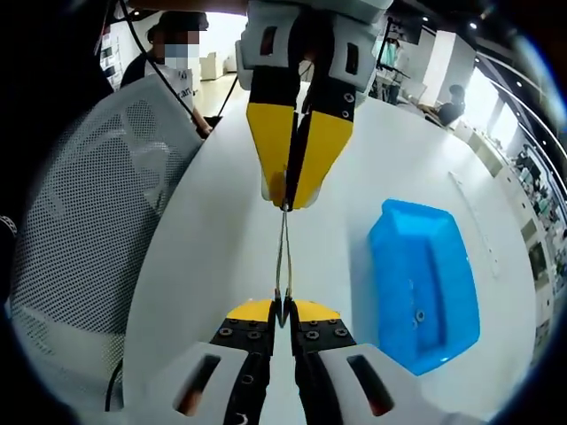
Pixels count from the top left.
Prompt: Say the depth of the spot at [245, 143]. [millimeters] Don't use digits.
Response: two hundred eighty-nine millimetres

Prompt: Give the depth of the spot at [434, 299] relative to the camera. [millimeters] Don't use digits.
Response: one hundred fifty-five millimetres

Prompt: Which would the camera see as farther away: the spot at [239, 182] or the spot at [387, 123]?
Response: the spot at [387, 123]

